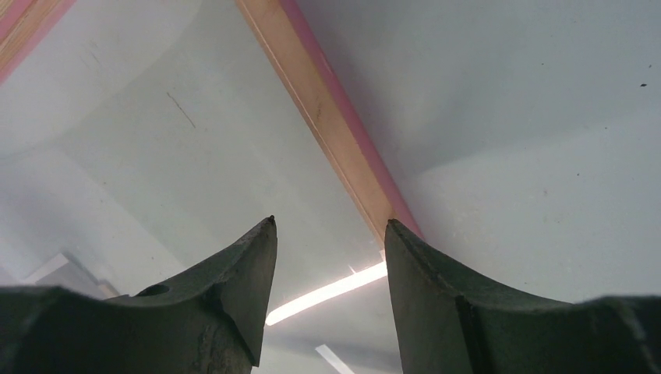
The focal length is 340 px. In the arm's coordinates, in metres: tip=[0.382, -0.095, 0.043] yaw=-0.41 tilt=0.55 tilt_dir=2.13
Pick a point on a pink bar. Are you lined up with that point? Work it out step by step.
Pink bar: at (297, 19)
Where the gripper would land: (349, 200)
Offset right in the image ~ -0.029 m
Offset up in the image ~ 0.078 m
Image right, in the arm's axes = (cos(yaw), sin(yaw)) = (cos(-0.41), sin(-0.41)) = (0.917, -0.399)
Image up, in the arm's axes = (-sin(yaw), cos(yaw)) = (0.399, 0.917)
Move = offset right * image right + offset up * image up = -0.029 * (0.917, -0.399) + 0.078 * (0.399, 0.917) = (0.005, 0.083) m
New position = tip + move = (0.382, -0.095) + (0.005, 0.083) = (0.387, -0.012) m
Length of the move = sqrt(0.005**2 + 0.083**2) = 0.083 m
Lined up (within 0.02 m)? 0.083 >= 0.02, so no
